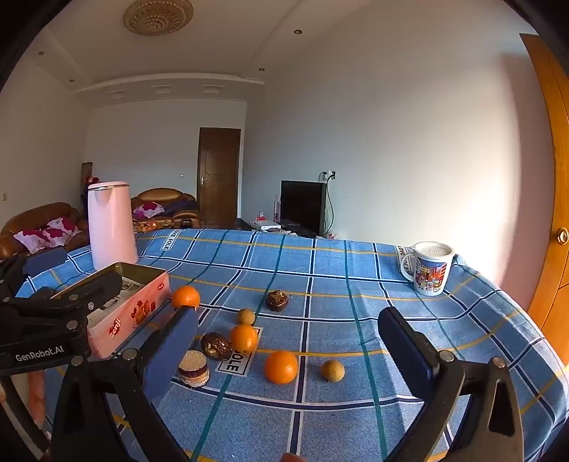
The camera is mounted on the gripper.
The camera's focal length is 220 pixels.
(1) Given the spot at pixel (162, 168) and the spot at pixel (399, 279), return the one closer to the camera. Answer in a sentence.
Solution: The closer one is the spot at pixel (399, 279).
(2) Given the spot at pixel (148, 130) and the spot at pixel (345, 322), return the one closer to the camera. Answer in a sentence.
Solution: The closer one is the spot at pixel (345, 322).
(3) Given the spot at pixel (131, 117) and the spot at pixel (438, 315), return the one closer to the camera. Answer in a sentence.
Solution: The closer one is the spot at pixel (438, 315).
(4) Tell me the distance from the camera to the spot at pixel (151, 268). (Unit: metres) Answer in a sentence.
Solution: It's roughly 0.350 m from the lens.
